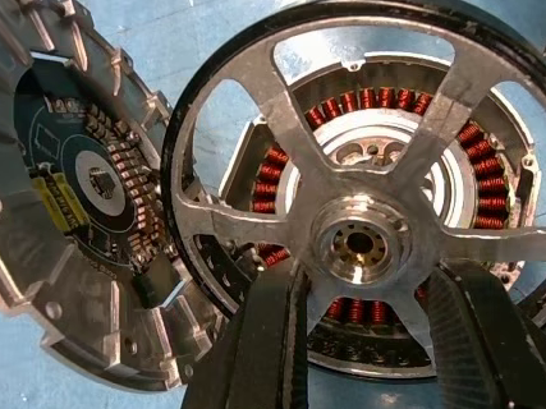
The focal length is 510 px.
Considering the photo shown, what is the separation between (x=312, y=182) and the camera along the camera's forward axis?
0.092 meters

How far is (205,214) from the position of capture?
10.3 cm

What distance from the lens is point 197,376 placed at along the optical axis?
0.069 m

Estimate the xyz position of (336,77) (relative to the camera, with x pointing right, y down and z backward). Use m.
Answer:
(0.018, -0.036, -0.140)

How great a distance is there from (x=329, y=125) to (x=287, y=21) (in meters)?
0.058

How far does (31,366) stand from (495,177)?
6.86 inches

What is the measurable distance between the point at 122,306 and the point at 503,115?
0.104 meters

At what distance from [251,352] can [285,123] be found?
4.0cm

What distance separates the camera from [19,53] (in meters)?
0.109

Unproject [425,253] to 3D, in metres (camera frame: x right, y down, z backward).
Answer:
(0.029, 0.009, -0.092)

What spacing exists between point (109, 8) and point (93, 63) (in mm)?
138

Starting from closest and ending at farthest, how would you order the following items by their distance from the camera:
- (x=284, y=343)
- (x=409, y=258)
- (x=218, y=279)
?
1. (x=284, y=343)
2. (x=409, y=258)
3. (x=218, y=279)

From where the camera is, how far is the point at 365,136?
13.6 cm

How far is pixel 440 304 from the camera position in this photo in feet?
0.272

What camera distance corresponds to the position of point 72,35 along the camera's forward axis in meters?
0.129

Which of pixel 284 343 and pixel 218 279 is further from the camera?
pixel 218 279

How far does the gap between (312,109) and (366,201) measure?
6.0cm

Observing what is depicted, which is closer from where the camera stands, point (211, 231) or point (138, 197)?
point (211, 231)

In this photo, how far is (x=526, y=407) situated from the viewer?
5.8 centimetres

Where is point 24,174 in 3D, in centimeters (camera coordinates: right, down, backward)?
(-4.7, -0.6, -10.0)

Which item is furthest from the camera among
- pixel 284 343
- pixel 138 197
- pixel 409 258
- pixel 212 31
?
pixel 212 31

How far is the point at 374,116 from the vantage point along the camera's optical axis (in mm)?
137
